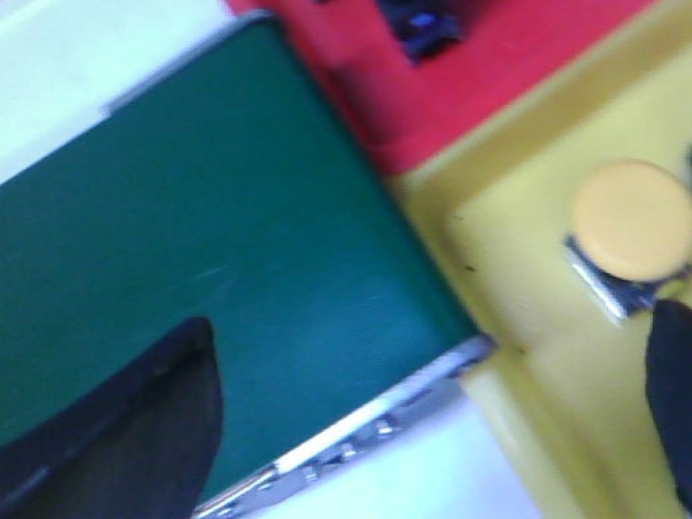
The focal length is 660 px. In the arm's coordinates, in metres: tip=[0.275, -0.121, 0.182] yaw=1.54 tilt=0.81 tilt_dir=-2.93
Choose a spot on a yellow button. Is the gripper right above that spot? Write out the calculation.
Yellow button: at (635, 218)
Where the gripper would land: (532, 417)
Offset right in the picture ≈ 0.043 m
Offset up in the picture ≈ 0.055 m
Picture right, in the arm's axes = (cos(yaw), sin(yaw)) = (cos(1.54), sin(1.54)) = (0.031, 1.000)
Picture up, in the arm's axes = (-sin(yaw), cos(yaw)) = (-1.000, 0.031)
Move = offset right × picture right + offset up × picture up = 0.043 × (0.031, 1.000) + 0.055 × (-1.000, 0.031) = (-0.054, 0.045) m
New position = tip + move = (0.275, -0.121) + (-0.054, 0.045) = (0.221, -0.076) m
Length of the move = √((-0.054)² + 0.045²) = 0.070 m
Lined up (within 0.02 m)? 0.070 ≥ 0.02, so no
